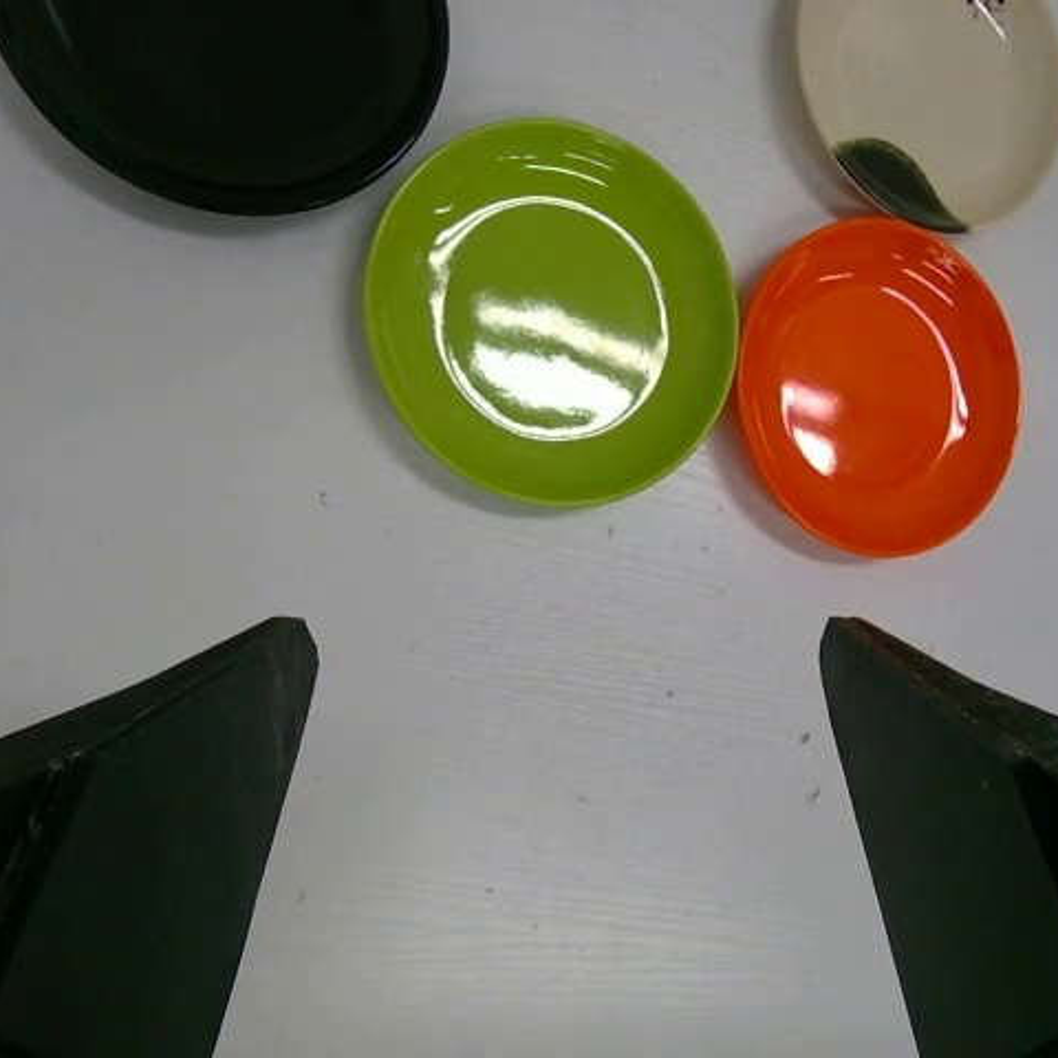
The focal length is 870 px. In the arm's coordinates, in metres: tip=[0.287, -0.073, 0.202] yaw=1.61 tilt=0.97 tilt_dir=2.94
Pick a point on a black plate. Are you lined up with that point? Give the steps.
Black plate: at (250, 109)
Going straight down, the gripper lands at: (421, 603)
Error right in the image ≈ -0.062 m
Error up in the image ≈ 0.177 m
Image right, in the arm's axes = (cos(yaw), sin(yaw)) = (cos(1.61), sin(1.61)) = (-0.039, 0.999)
Image up, in the arm's axes = (-sin(yaw), cos(yaw)) = (-0.999, -0.039)
Move = error right × image right + error up × image up = -0.062 × (-0.039, 0.999) + 0.177 × (-0.999, -0.039) = (-0.174, -0.069) m
Goal = tip + move = (0.287, -0.073) + (-0.174, -0.069) = (0.113, -0.142) m
Distance to move = √((-0.174)² + (-0.069)²) = 0.187 m
Lined up (within 0.02 m)? 0.187 ≥ 0.02, so no
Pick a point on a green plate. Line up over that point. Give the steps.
Green plate: at (554, 303)
Going straight down, the gripper lands at: (421, 603)
Error right in the image ≈ 0.052 m
Error up in the image ≈ 0.119 m
Image right, in the arm's axes = (cos(yaw), sin(yaw)) = (cos(1.61), sin(1.61)) = (-0.039, 0.999)
Image up, in the arm's axes = (-sin(yaw), cos(yaw)) = (-0.999, -0.039)
Move = error right × image right + error up × image up = 0.052 × (-0.039, 0.999) + 0.119 × (-0.999, -0.039) = (-0.121, 0.047) m
Goal = tip + move = (0.287, -0.073) + (-0.121, 0.047) = (0.166, -0.026) m
Distance to move = √((-0.121)² + 0.047²) = 0.130 m
Lined up already (within 0.02 m)? 0.130 ≥ 0.02, so no
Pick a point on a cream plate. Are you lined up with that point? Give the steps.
Cream plate: at (935, 98)
Going straight down, the gripper lands at: (421, 603)
Error right in the image ≈ 0.241 m
Error up in the image ≈ 0.237 m
Image right, in the arm's axes = (cos(yaw), sin(yaw)) = (cos(1.61), sin(1.61)) = (-0.039, 0.999)
Image up, in the arm's axes = (-sin(yaw), cos(yaw)) = (-0.999, -0.039)
Move = error right × image right + error up × image up = 0.241 × (-0.039, 0.999) + 0.237 × (-0.999, -0.039) = (-0.246, 0.232) m
Goal = tip + move = (0.287, -0.073) + (-0.246, 0.232) = (0.041, 0.159) m
Distance to move = √((-0.246)² + 0.232²) = 0.338 m
Lined up (within 0.02 m)? 0.338 ≥ 0.02, so no
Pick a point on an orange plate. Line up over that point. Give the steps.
Orange plate: at (878, 373)
Going straight down, the gripper lands at: (421, 603)
Error right in the image ≈ 0.206 m
Error up in the image ≈ 0.102 m
Image right, in the arm's axes = (cos(yaw), sin(yaw)) = (cos(1.61), sin(1.61)) = (-0.039, 0.999)
Image up, in the arm's axes = (-sin(yaw), cos(yaw)) = (-0.999, -0.039)
Move = error right × image right + error up × image up = 0.206 × (-0.039, 0.999) + 0.102 × (-0.999, -0.039) = (-0.110, 0.202) m
Goal = tip + move = (0.287, -0.073) + (-0.110, 0.202) = (0.177, 0.129) m
Distance to move = √((-0.110)² + 0.202²) = 0.230 m
Lined up already (within 0.02 m)? 0.230 ≥ 0.02, so no
